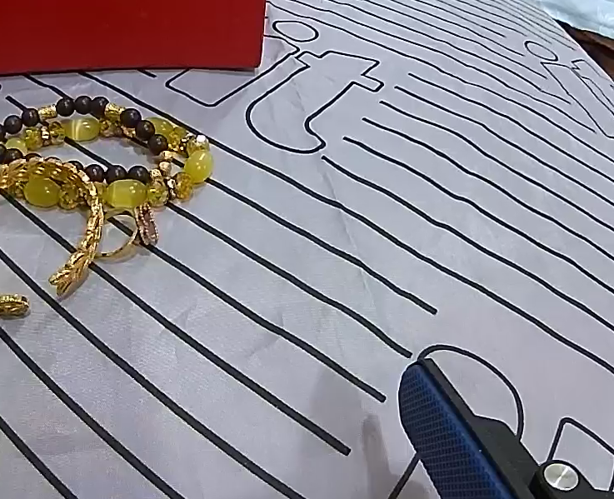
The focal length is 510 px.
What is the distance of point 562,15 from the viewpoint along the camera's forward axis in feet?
1.777

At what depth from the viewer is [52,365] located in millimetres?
129

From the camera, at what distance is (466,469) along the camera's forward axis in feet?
0.284

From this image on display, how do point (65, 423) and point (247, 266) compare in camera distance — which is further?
point (247, 266)

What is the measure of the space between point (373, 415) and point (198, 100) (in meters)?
0.151

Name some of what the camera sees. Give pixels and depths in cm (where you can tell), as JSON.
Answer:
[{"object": "yellow-and-dark bead bracelet", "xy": [98, 151]}, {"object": "gold cuff", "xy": [15, 234], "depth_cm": 15.5}, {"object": "empty red box", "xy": [57, 26], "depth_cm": 19.6}]

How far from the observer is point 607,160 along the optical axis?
237mm

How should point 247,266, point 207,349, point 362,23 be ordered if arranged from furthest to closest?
point 362,23, point 247,266, point 207,349

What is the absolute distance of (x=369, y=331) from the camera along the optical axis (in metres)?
0.154

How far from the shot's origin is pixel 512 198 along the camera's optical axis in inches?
8.03

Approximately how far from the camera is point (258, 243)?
0.170 metres

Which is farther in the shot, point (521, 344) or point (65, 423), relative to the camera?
point (521, 344)

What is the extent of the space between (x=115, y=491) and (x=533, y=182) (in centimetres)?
20.0

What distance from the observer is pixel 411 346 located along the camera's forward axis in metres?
0.153

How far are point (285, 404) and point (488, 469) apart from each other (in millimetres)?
66

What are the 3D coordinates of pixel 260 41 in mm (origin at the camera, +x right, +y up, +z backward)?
(-19, 95, -222)

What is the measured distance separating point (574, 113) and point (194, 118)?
0.211m

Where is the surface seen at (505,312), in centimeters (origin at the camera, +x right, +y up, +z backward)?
(6.8, -2.1, -16.6)
